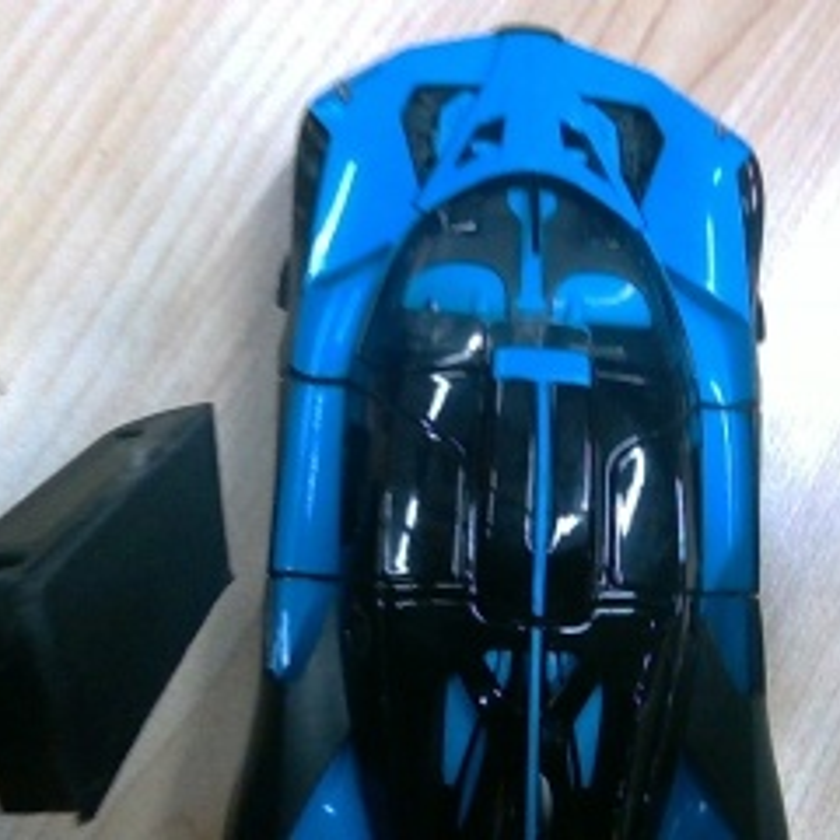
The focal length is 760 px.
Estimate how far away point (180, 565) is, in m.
0.082
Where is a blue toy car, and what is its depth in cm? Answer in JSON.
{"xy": [516, 666], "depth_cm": 8.7}
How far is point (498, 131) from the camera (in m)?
0.109
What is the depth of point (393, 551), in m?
0.090
